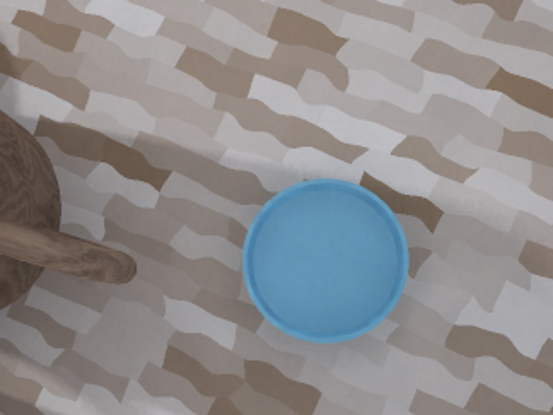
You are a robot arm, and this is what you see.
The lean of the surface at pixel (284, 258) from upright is 90 deg.
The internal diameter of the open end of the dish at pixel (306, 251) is 5 cm.
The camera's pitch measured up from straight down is 9 deg.
